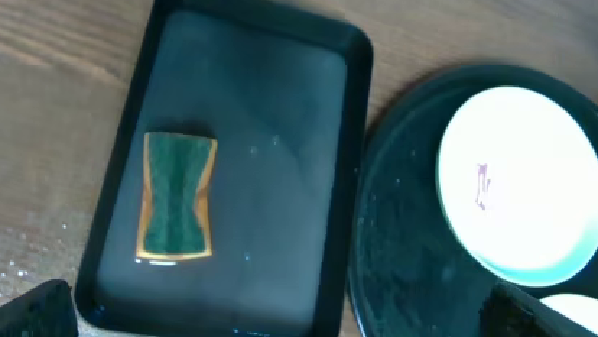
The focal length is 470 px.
How far off is the rectangular black tray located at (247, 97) from the hand's fingertips (millimeters)? Just the number.
Answer: 322
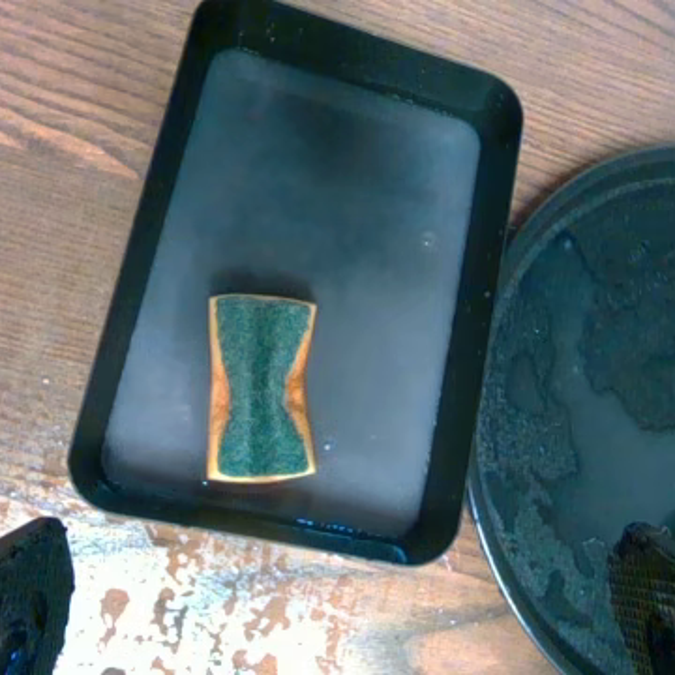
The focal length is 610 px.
How far off is the green sponge from the hand's fingertips (millimeters)? Just the number.
Answer: 210
